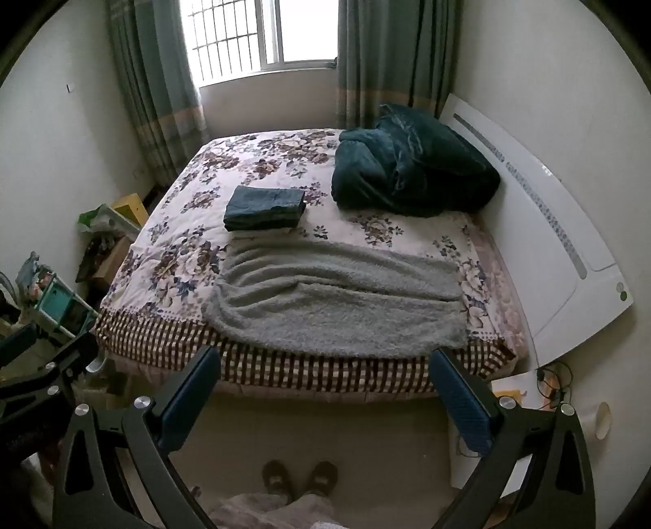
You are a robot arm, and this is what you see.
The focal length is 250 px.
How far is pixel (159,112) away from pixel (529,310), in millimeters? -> 2902 millimeters
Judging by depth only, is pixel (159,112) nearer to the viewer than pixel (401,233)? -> no
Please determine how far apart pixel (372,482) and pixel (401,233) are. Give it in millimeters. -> 1125 millimeters
